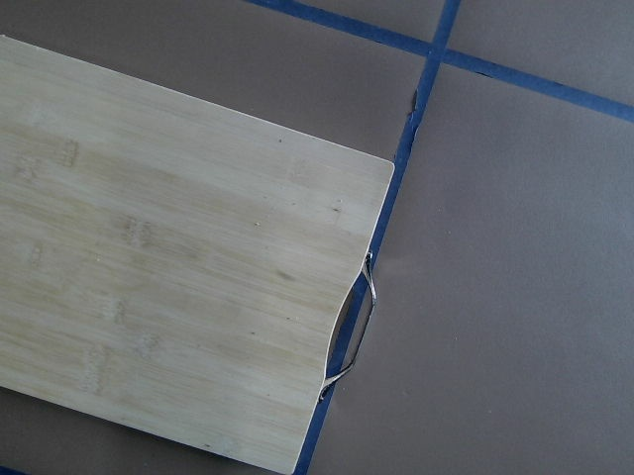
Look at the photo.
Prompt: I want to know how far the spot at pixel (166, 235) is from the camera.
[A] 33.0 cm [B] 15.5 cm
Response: A

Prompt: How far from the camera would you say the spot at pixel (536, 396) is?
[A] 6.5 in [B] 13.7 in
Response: B

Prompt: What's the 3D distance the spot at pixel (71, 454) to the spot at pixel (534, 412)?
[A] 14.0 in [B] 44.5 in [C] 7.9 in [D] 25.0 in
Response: A

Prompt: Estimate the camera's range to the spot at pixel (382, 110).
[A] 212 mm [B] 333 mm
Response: B

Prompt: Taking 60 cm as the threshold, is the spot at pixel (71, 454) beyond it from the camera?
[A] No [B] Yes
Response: A

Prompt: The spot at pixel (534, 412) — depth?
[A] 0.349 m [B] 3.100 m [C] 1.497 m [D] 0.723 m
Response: A

